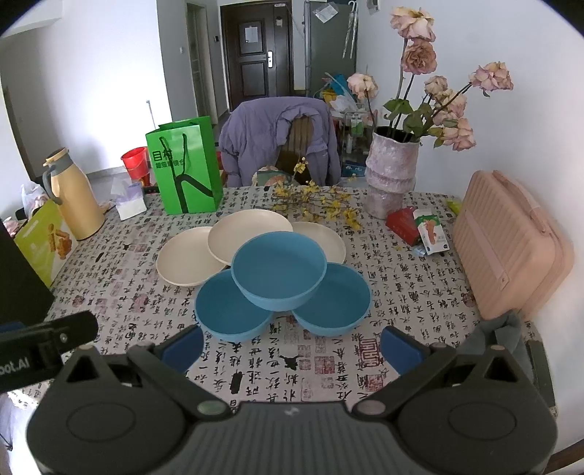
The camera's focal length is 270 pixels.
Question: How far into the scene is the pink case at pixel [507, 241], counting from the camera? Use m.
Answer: 0.416 m

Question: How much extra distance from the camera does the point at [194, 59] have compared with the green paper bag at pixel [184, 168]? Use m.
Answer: 2.195 m

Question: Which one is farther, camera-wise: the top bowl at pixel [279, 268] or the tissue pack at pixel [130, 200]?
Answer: the tissue pack

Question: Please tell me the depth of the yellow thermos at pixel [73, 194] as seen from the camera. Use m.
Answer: 0.661 m

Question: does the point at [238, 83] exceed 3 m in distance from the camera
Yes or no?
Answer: yes

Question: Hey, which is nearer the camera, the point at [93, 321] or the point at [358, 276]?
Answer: the point at [93, 321]

